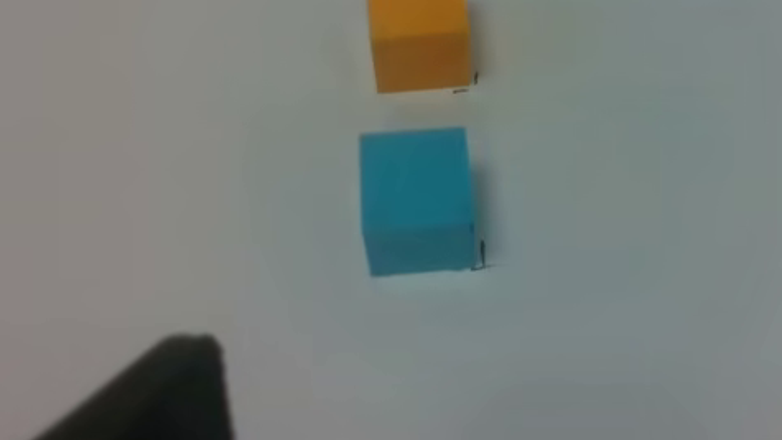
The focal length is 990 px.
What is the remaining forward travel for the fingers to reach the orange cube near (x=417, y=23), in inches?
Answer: 11
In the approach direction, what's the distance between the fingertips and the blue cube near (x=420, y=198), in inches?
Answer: 9
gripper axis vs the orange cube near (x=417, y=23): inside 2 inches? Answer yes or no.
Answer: no
